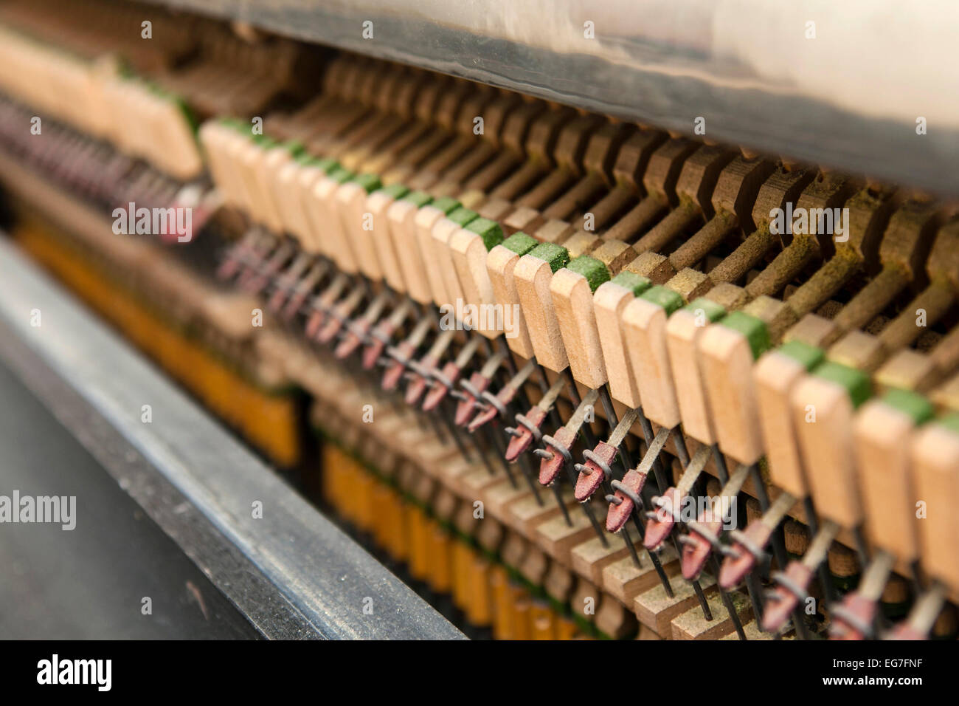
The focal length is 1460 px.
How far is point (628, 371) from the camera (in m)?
0.287
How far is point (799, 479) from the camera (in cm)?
25.9
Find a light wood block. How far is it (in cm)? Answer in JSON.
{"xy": [828, 447], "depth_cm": 24.6}
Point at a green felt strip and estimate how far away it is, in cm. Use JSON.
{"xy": [847, 380], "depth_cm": 24.6}
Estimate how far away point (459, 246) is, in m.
0.322
